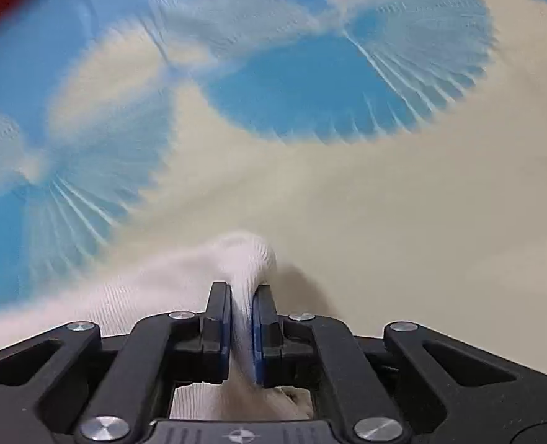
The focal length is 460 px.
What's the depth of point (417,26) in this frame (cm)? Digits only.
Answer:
34.9
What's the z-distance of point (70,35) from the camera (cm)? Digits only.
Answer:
51.5
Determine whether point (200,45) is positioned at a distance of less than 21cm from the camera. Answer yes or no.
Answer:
no
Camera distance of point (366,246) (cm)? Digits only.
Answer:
25.9
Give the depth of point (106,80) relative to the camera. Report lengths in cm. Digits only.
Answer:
42.7
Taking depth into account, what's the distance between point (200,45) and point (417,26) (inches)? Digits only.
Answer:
7.9
